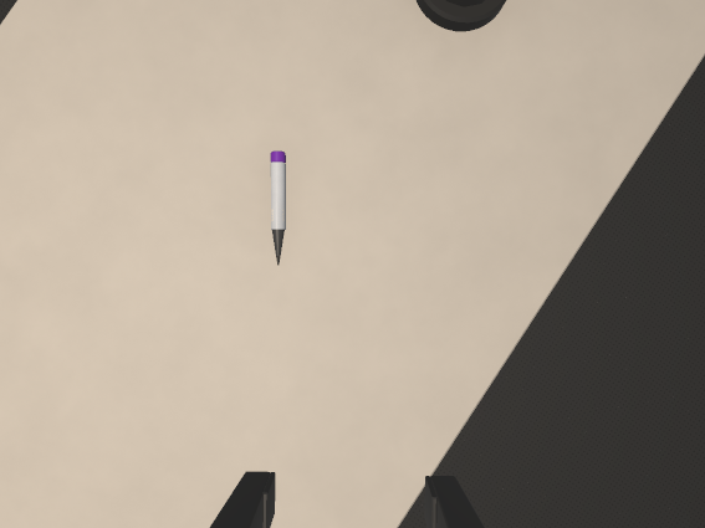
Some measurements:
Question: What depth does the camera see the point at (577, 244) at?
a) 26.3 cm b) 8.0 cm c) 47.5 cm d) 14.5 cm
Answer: c

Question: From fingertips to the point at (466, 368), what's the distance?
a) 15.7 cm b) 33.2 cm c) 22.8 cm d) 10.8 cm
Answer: b

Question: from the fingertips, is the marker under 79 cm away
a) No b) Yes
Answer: b

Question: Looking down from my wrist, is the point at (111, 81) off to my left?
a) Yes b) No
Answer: a

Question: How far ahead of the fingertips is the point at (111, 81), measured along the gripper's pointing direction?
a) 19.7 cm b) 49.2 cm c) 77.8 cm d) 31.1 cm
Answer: d

